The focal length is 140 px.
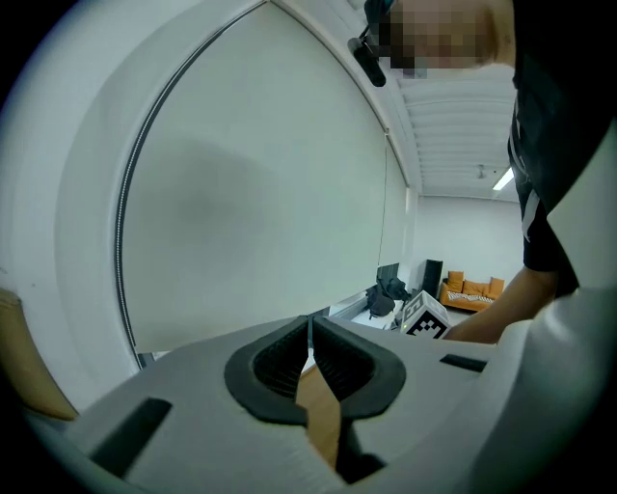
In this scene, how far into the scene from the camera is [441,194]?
287.9 centimetres

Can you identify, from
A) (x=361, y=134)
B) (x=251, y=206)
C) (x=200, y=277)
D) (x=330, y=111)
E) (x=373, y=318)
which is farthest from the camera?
(x=373, y=318)

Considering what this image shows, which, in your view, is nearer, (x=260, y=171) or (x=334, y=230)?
(x=260, y=171)

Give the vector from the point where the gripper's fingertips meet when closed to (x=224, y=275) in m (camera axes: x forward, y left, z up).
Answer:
(0.279, 0.258, -0.047)

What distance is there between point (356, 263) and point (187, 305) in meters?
0.986

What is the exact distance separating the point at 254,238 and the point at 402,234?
287.6 centimetres

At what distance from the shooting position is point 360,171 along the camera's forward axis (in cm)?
100.0

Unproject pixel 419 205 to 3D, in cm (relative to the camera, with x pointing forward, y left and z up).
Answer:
(321.1, -286.8, 91.6)

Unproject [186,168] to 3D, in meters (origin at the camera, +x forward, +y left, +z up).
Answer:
(0.288, 0.317, 0.189)

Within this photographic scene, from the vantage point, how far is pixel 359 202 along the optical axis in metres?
1.003

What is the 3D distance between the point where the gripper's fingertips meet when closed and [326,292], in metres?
0.708

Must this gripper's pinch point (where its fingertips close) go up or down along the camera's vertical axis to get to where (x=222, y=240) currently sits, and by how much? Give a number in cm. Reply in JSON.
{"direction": "up", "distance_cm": 5.5}

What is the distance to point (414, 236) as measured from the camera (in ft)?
9.020

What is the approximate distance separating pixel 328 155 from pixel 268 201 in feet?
1.500

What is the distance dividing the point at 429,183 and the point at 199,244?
450.4 centimetres

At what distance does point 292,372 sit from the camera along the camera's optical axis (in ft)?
0.266

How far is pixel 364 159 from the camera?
1064 mm

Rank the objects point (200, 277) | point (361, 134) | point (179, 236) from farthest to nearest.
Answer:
point (361, 134) → point (200, 277) → point (179, 236)

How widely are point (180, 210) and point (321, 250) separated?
1.908 ft

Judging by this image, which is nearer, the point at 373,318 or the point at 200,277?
the point at 200,277

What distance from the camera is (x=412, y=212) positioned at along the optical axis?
9.220 ft

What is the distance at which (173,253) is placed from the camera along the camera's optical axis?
28.7cm

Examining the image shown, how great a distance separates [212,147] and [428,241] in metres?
4.182

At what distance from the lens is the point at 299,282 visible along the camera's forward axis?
2.025 ft

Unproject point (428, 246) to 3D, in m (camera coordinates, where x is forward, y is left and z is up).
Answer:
(2.995, -2.916, -0.129)

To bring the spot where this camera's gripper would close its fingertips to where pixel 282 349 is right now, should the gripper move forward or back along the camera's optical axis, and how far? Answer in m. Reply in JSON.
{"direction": "back", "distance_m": 0.036}

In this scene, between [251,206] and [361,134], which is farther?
[361,134]
